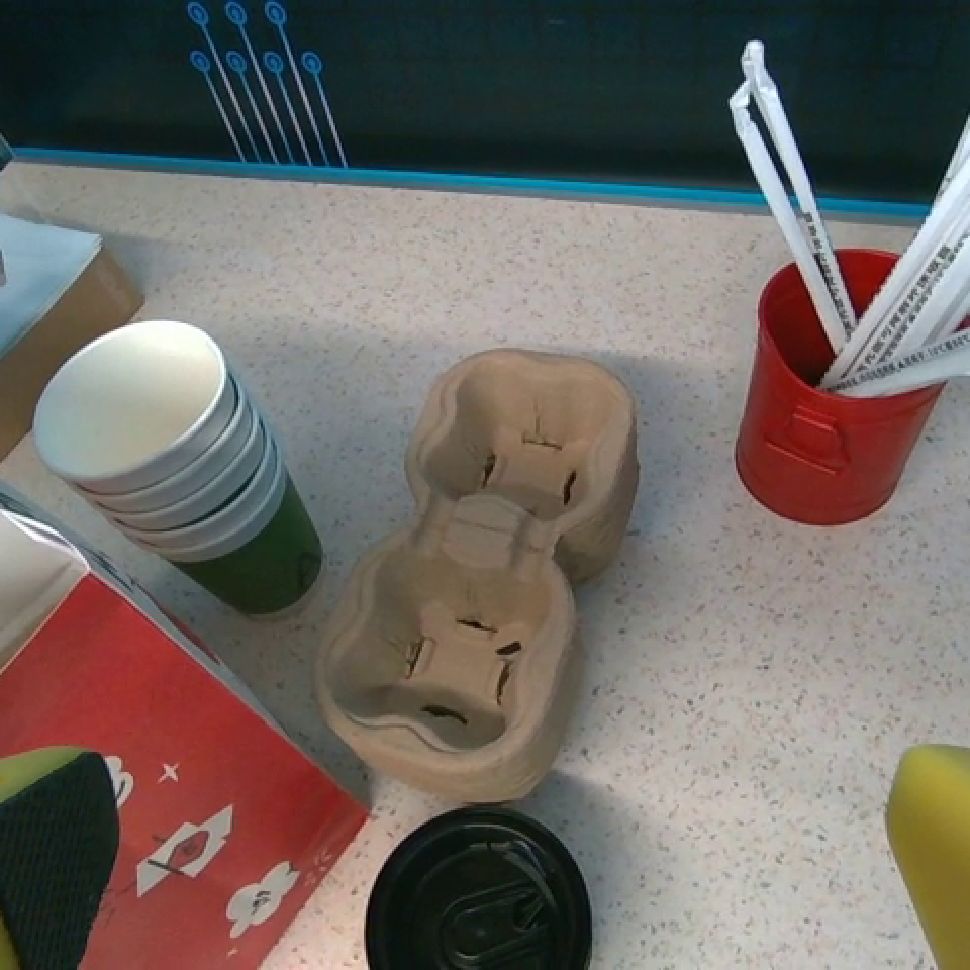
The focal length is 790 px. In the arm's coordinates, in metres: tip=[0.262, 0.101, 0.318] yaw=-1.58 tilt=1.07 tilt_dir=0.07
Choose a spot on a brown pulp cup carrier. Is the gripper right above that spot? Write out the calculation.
Brown pulp cup carrier: at (486, 568)
Spot straight below the gripper: (601, 964)
Offset right in the image ~ -0.034 m
Offset up in the image ~ 0.148 m
Image right, in the arm's axes = (cos(yaw), sin(yaw)) = (cos(-1.58), sin(-1.58)) = (-0.009, -1.000)
Image up, in the arm's axes = (-sin(yaw), cos(yaw)) = (1.000, -0.009)
Move = offset right * image right + offset up * image up = -0.034 * (-0.009, -1.000) + 0.148 * (1.000, -0.009) = (0.148, 0.033) m
Goal = tip + move = (0.262, 0.101) + (0.148, 0.033) = (0.410, 0.134) m
Distance to move = sqrt(0.148**2 + 0.033**2) = 0.152 m
Lined up (within 0.02 m)? 0.152 >= 0.02, so no
